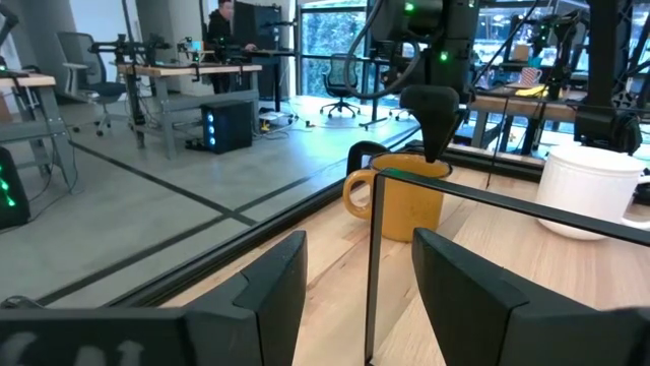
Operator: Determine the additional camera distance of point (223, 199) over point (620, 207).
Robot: approximately 1.86 m
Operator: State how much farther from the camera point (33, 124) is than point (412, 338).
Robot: approximately 1.81 m
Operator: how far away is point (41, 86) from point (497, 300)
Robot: approximately 2.81 m
